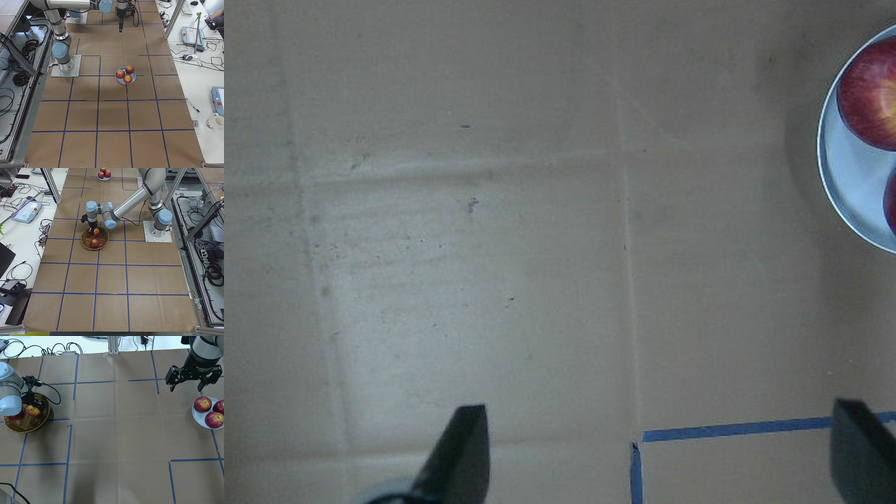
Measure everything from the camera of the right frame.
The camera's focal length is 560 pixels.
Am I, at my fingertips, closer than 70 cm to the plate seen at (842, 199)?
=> yes
